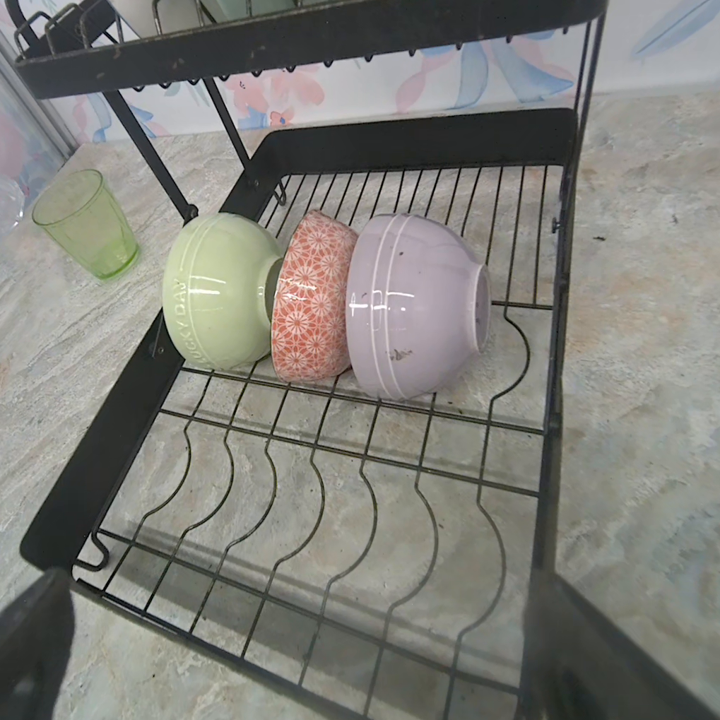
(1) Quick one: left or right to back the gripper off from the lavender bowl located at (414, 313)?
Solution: Left
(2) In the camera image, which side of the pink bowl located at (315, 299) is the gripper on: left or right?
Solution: Left
